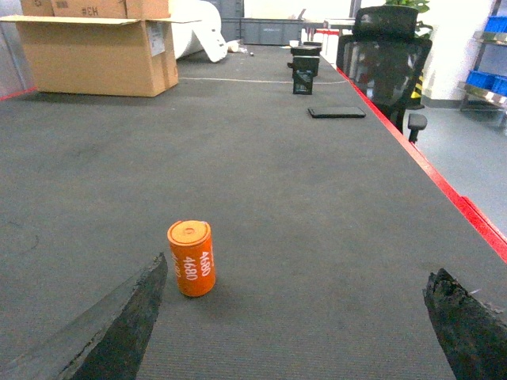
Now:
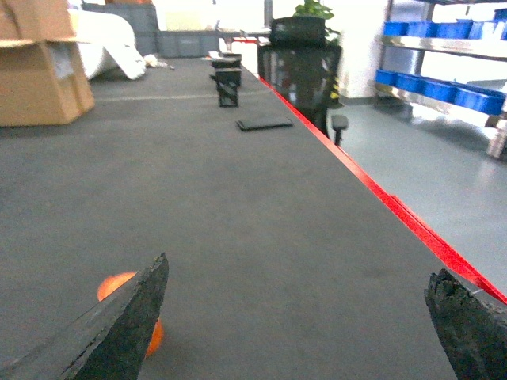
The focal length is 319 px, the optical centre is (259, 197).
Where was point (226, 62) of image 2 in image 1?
[305, 49]
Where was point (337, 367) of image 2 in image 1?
[374, 343]
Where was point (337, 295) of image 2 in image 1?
[386, 280]
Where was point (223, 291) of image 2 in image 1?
[274, 256]
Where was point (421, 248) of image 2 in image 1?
[488, 252]
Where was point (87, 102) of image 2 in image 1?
[173, 79]
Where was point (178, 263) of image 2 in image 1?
[236, 226]
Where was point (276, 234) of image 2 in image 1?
[332, 215]
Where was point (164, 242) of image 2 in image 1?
[226, 206]
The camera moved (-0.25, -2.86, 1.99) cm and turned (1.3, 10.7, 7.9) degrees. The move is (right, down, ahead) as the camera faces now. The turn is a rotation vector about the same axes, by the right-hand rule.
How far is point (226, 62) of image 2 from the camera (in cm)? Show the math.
In image 1: (305, 49)
Lens distortion: small
Without the rotation = (305, 49) rotated by (-1.3, -10.7, -7.9) degrees = (225, 57)
Parallax in y = 57 - 62 = -5 px, too small to triangulate
Depth ~ 144.3 cm
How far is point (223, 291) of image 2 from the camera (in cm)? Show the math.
In image 1: (274, 256)
Lens distortion: small
Without the rotation = (274, 256) rotated by (-1.3, -10.7, -7.9) degrees = (223, 265)
Parallax in y = 265 - 291 = -26 px
Pixels from centre = 265 - 197 = 68 px
Depth = (focal length * move down - pixels from centre * move ahead) / parallax = (319 * (-2.86) - 68 * 1.99) / (-26) = (-912.34 - 135.32) / (-26) = -1047.66 / (-26) = 40.3 cm
